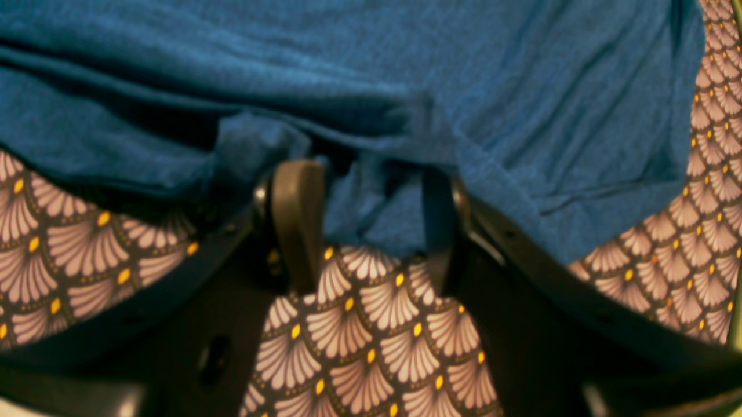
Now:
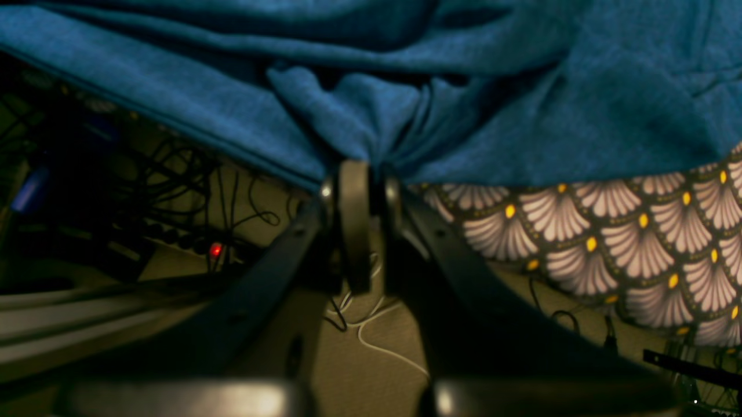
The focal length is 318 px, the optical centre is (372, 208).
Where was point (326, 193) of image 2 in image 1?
on the gripper
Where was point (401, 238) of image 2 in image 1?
on the gripper
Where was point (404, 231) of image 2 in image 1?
on the gripper
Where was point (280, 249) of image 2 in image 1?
on the gripper
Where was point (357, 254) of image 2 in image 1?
on the gripper
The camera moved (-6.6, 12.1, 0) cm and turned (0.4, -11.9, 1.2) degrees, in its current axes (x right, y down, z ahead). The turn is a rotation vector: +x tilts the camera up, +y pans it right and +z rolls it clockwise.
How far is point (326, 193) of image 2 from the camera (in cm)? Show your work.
Same point in image 1: it moves with the camera, so can't triangulate
Depth ≈ 9.8 cm
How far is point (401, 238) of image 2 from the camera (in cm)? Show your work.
Same point in image 1: it moves with the camera, so can't triangulate
Depth ≈ 8.5 cm
